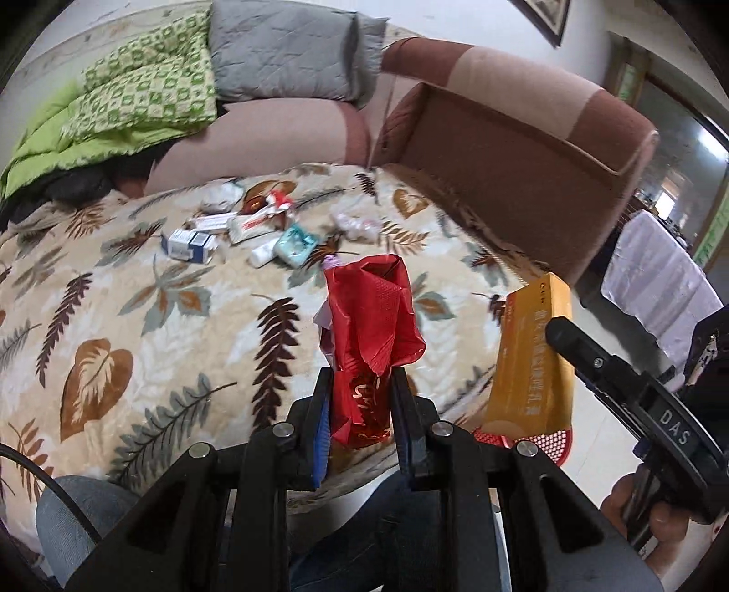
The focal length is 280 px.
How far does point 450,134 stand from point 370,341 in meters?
0.894

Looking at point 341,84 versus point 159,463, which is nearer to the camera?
point 159,463

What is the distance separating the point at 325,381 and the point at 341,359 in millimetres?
11

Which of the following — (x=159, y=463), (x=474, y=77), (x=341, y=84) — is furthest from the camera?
(x=341, y=84)

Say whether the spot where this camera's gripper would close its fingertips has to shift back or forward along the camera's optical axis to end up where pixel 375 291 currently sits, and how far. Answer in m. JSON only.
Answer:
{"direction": "back", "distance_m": 0.021}

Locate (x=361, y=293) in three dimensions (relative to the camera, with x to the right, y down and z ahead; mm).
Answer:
(-1, -4, 110)

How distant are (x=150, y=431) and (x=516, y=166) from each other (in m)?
0.898

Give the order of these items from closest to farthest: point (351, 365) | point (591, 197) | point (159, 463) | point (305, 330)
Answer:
1. point (351, 365)
2. point (159, 463)
3. point (305, 330)
4. point (591, 197)

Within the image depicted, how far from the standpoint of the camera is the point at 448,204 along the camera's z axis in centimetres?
72.7

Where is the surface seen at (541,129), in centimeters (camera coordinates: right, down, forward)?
(42.6, -41.5, 46.8)

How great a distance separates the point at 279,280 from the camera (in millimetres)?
414

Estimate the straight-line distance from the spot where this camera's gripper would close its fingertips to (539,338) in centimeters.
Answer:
10.7

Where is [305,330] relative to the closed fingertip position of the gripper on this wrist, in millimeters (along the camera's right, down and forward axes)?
(-74, 0, 225)

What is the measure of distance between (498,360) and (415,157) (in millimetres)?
912

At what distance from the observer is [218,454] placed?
0.218 feet

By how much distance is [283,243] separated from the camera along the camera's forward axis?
424mm

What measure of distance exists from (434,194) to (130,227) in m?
0.809

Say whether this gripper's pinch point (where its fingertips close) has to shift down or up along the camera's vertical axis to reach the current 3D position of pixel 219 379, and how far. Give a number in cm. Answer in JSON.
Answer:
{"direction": "down", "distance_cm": 5.1}

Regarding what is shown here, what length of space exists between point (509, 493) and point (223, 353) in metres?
0.321

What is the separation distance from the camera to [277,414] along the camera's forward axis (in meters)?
0.274

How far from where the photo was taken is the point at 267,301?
14.91 inches

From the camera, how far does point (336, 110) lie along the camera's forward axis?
29.85 inches

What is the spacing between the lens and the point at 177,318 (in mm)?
316

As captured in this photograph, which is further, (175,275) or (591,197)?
(591,197)

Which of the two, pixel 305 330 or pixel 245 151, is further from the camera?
pixel 245 151

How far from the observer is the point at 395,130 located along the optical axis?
830mm

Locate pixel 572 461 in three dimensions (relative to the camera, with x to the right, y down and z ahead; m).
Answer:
(0.766, 0.578, 0.683)
